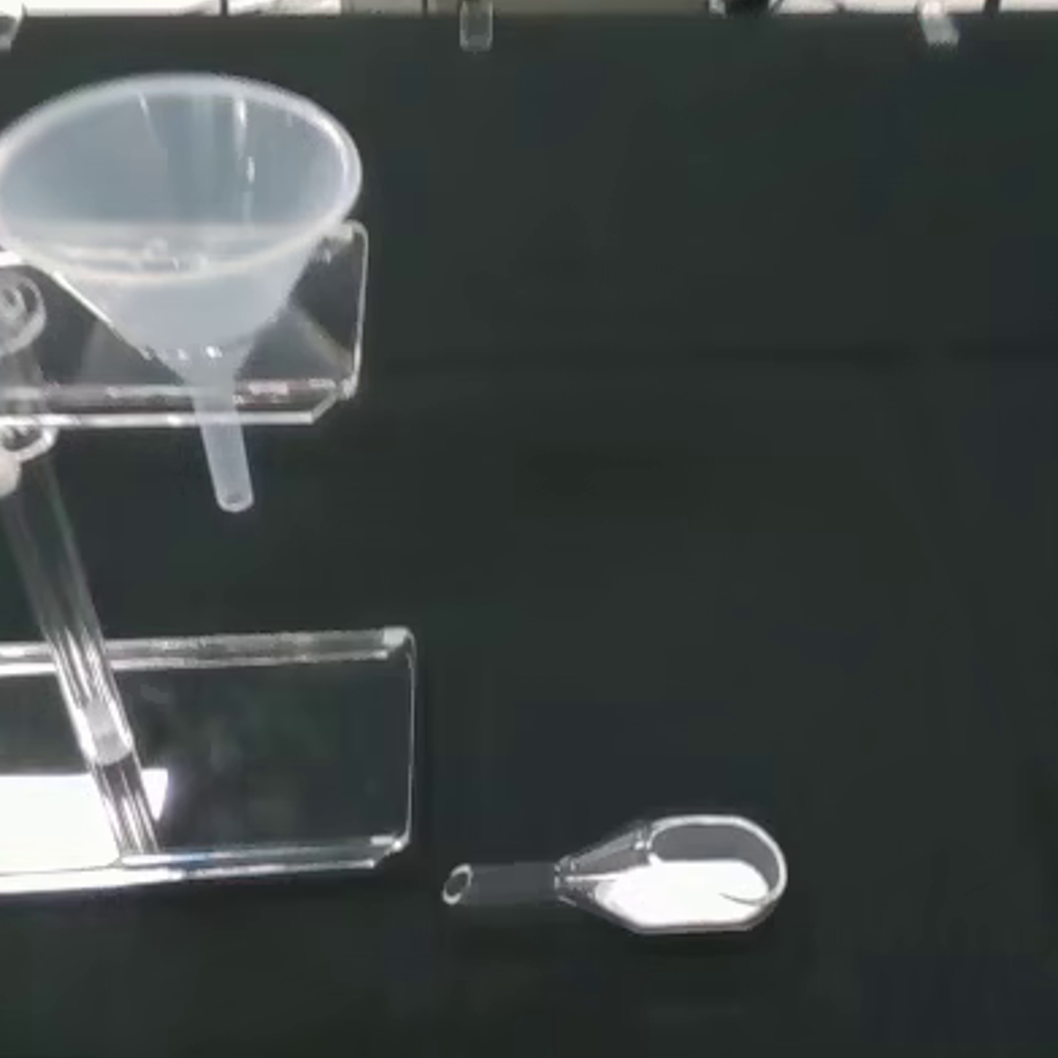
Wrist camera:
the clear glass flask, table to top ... 1.9 cm.
